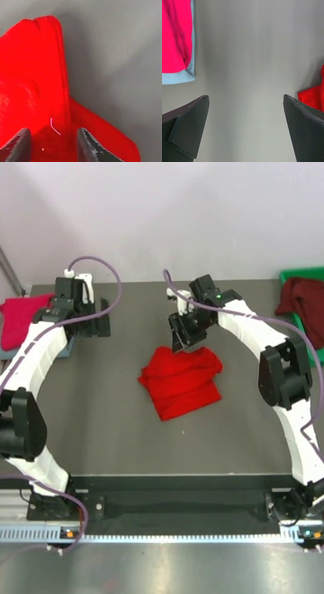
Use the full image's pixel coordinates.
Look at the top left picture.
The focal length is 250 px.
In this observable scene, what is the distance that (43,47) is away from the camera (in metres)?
0.153

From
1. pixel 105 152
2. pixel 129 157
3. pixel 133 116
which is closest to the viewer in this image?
pixel 105 152

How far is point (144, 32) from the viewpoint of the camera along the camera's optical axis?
0.558 feet

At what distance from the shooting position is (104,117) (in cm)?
19.2

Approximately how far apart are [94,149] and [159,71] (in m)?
0.087

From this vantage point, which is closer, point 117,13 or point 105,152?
point 105,152

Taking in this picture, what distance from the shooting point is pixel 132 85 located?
180 millimetres

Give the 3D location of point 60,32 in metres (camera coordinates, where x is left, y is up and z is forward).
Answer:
(0.013, 0.031, 0.158)

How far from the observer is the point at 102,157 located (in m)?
0.098

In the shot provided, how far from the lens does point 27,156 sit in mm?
124

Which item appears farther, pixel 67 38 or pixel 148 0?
pixel 67 38

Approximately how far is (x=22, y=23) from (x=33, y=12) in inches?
1.56

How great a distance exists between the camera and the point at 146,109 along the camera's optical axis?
18.0cm

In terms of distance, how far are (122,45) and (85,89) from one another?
4.3cm

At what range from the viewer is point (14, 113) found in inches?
5.98

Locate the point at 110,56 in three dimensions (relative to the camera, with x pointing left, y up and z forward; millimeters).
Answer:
(-21, 17, 181)

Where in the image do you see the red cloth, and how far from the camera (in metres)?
(2,92), 0.152 metres
